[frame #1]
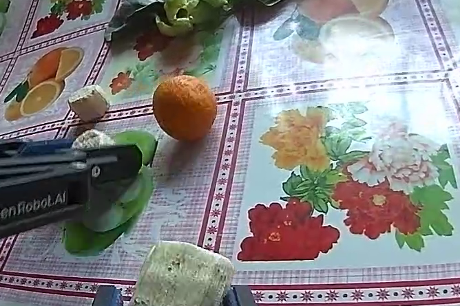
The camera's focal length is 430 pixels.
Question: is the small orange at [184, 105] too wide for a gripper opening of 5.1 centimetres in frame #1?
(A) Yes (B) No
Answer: B

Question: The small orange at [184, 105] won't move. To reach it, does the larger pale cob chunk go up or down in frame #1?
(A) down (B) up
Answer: B

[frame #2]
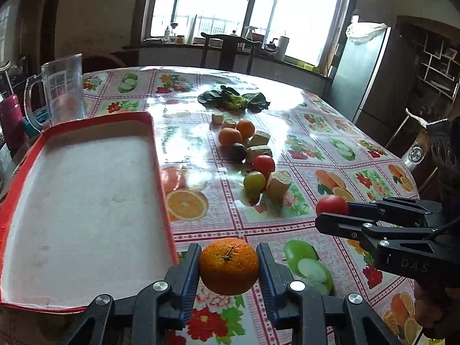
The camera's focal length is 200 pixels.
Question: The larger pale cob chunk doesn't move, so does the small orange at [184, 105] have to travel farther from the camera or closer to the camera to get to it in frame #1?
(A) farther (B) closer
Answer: B

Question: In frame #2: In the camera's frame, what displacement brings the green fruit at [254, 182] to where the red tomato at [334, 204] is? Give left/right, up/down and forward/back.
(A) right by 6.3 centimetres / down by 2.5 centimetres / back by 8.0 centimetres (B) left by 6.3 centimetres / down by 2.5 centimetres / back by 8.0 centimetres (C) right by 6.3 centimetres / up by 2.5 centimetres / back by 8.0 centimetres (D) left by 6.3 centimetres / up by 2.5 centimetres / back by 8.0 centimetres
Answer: A

